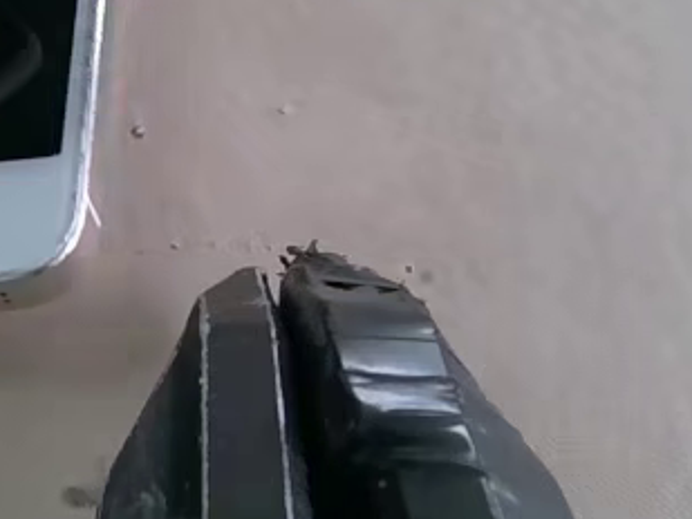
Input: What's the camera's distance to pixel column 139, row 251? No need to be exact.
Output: About 12 centimetres.
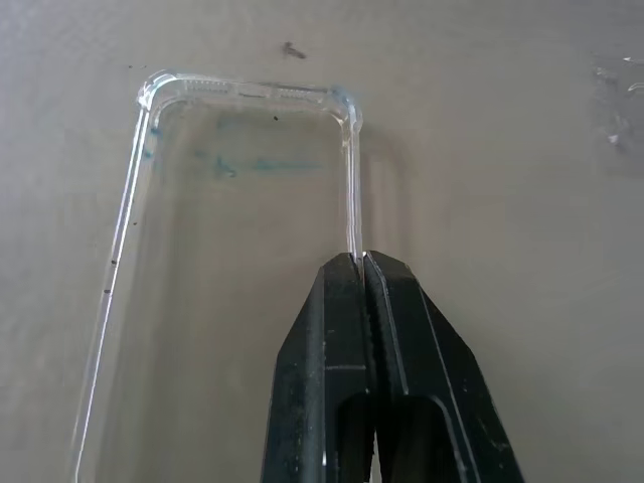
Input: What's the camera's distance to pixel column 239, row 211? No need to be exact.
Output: About 11 centimetres.
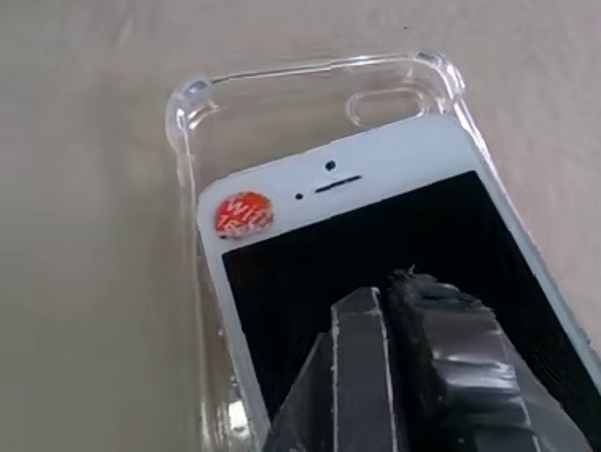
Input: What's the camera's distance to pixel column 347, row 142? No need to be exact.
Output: About 12 centimetres.
